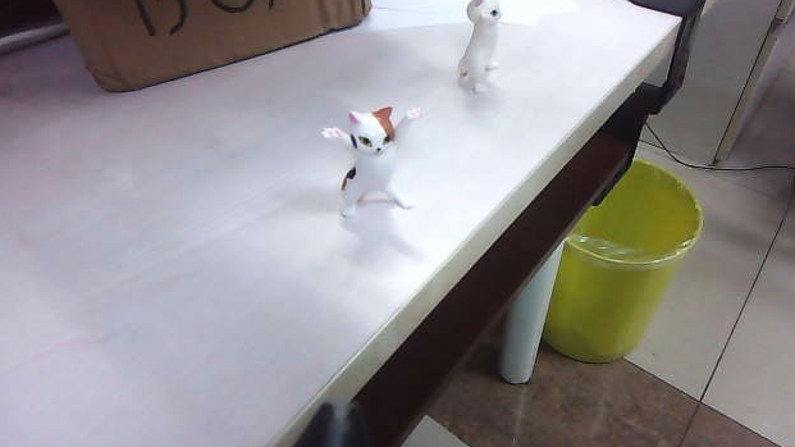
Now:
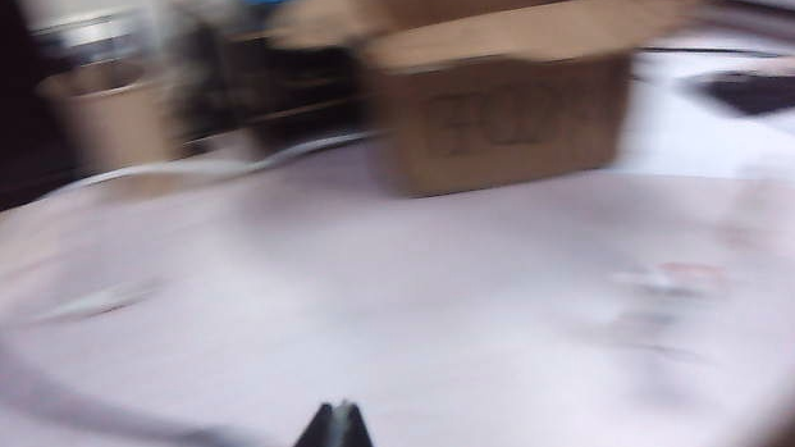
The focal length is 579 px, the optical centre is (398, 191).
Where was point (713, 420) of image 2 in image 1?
[417, 261]
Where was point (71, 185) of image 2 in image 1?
out of view
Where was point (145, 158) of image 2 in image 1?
out of view
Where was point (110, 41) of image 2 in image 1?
out of view
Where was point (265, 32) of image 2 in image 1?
out of view
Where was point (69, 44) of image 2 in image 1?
out of view
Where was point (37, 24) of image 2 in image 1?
out of view
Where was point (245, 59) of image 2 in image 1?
out of view
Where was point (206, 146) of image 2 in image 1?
out of view
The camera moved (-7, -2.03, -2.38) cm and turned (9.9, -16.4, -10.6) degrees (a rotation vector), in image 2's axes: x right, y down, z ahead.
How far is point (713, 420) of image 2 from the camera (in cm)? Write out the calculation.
Match in image 1: (417, 261)
Lens distortion: small
Corrected for the turn = (417, 261) rotated by (-9.9, 16.4, 10.6) degrees = (568, 391)
Shift in x = 568 - 713 = -145 px
Pixels from centre = 568 - 398 = 170 px
Depth = (focal length * move right - pixels from centre * move ahead) / shift = (579 * (-7) - 170 * (-2.38)) / (-145) = (-4053 - (-404.6)) / (-145) = -3648.4 / (-145) = 25.2 cm
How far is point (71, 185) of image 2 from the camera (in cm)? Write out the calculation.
Match in image 1: out of view, so can't triangulate
Depth by eye ≈ 46.8 cm
